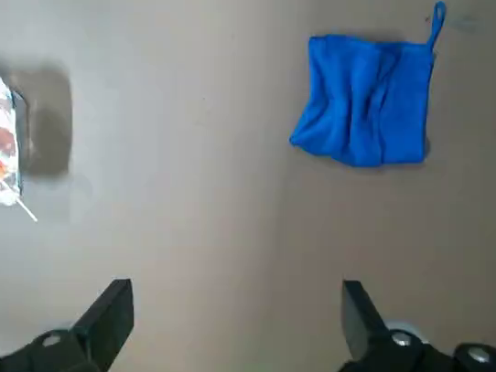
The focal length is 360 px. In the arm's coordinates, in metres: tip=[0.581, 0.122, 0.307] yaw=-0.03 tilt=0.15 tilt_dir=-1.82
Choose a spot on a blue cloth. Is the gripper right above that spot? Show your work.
Blue cloth: at (364, 114)
Where the gripper would land: (261, 140)
Offset right in the image: about 0.123 m
Offset up in the image: about 0.034 m
Image right, in the arm's axes = (cos(yaw), sin(yaw)) = (cos(-0.03), sin(-0.03)) = (1.000, -0.030)
Image up, in the arm's axes = (-sin(yaw), cos(yaw)) = (0.030, 1.000)
Move = offset right * image right + offset up * image up = 0.123 * (1.000, -0.030) + 0.034 * (0.030, 1.000) = (0.124, 0.030) m
New position = tip + move = (0.581, 0.122) + (0.124, 0.030) = (0.705, 0.152) m
Length of the move = sqrt(0.124^2 + 0.030^2) = 0.128 m
Lined up (within 0.02 m)? 0.128 >= 0.02, so no
